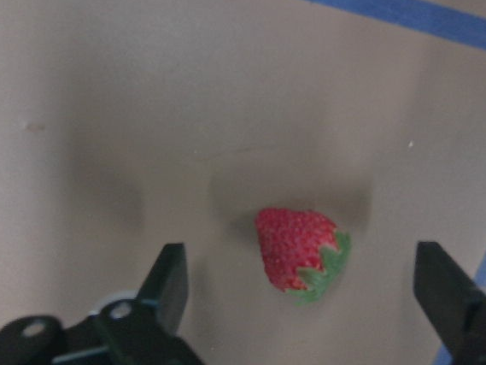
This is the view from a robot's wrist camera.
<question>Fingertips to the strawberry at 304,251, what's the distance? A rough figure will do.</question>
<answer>19 mm</answer>
